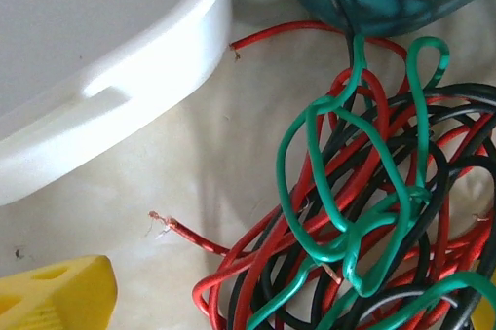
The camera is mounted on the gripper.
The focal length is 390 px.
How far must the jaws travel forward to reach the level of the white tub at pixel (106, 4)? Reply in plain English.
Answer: The gripper's remaining advance to be level with the white tub at pixel (106, 4) is 0.109 m.
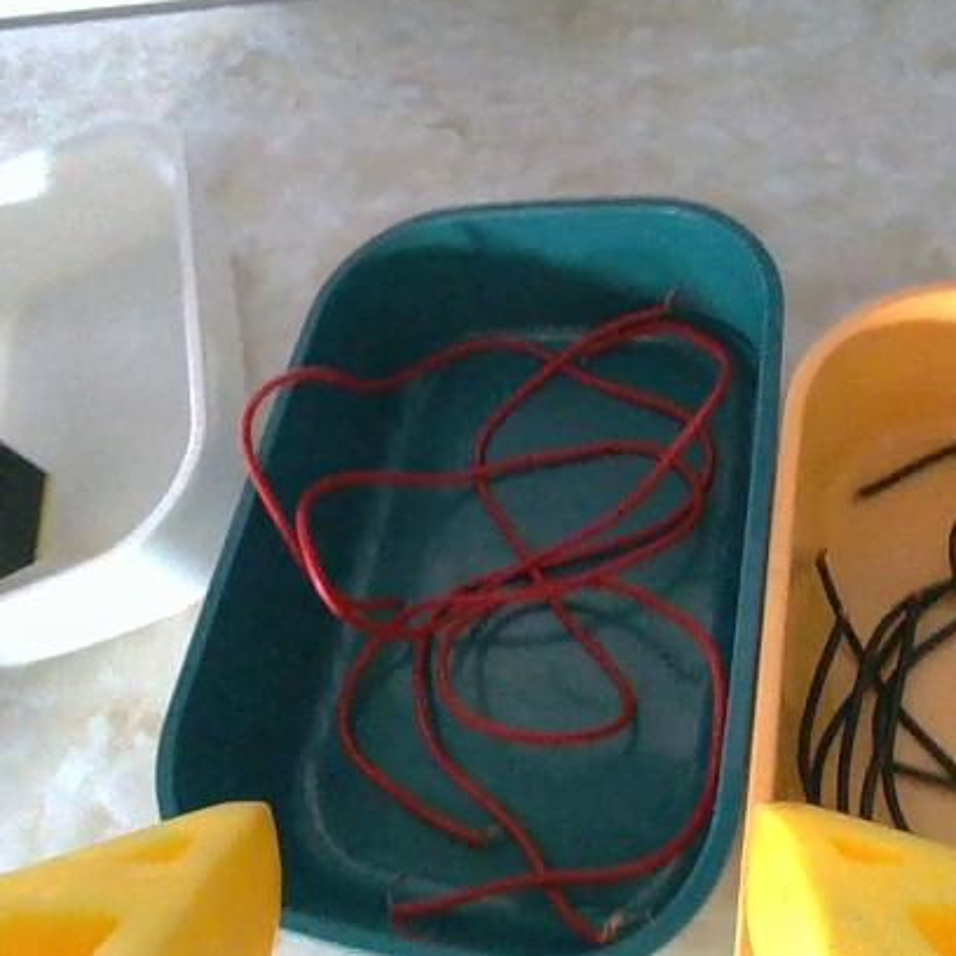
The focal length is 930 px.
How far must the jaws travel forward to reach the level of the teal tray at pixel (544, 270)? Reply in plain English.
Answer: The gripper's remaining advance to be level with the teal tray at pixel (544, 270) is 0.279 m.
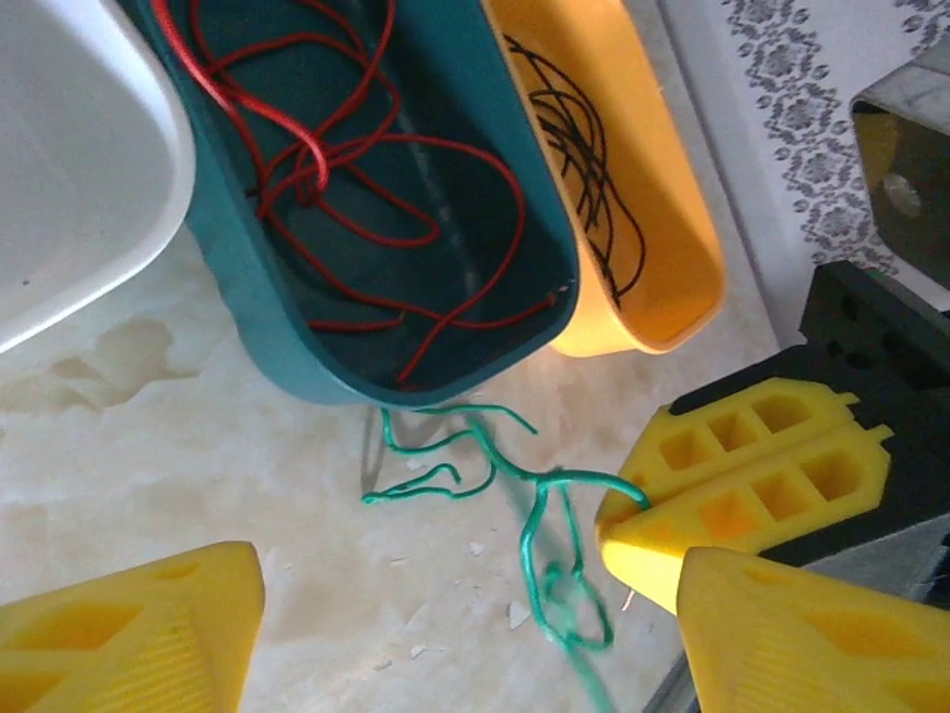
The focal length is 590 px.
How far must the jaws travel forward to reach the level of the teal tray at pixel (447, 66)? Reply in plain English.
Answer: The gripper's remaining advance to be level with the teal tray at pixel (447, 66) is 0.260 m.
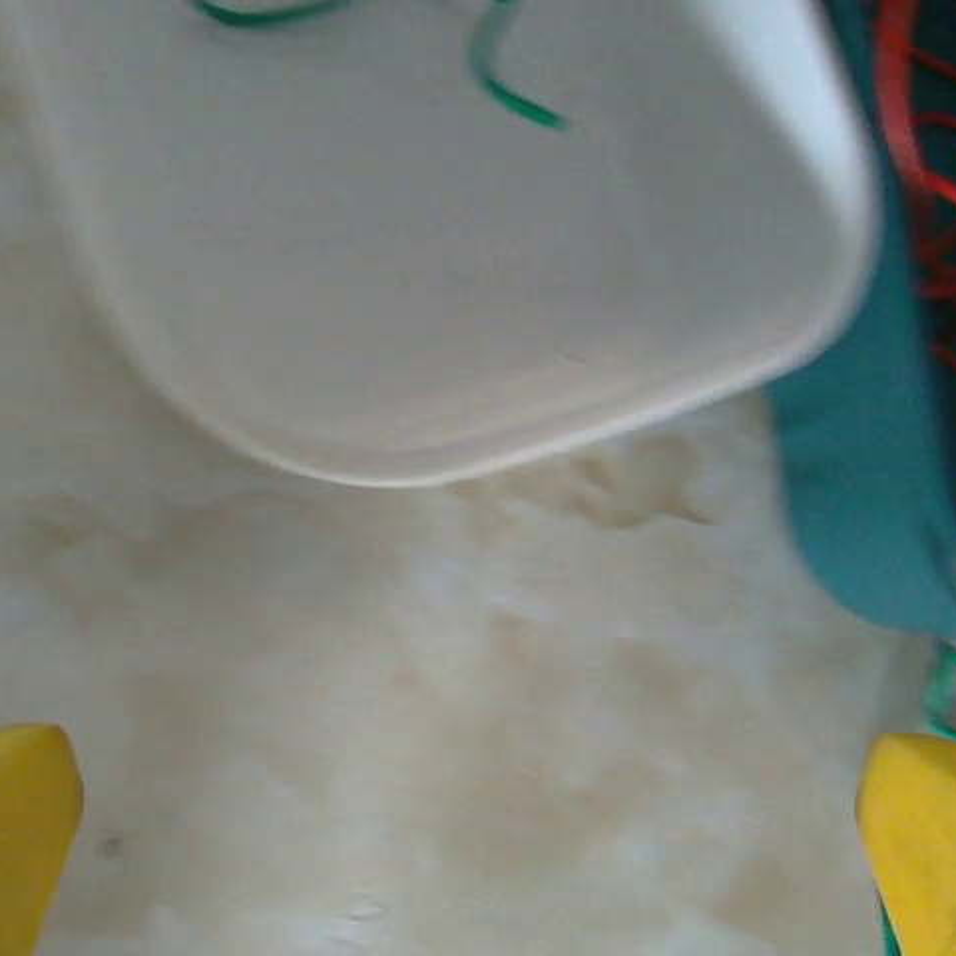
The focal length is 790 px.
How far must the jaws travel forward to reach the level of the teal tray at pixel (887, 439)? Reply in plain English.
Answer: The gripper's remaining advance to be level with the teal tray at pixel (887, 439) is 0.093 m.
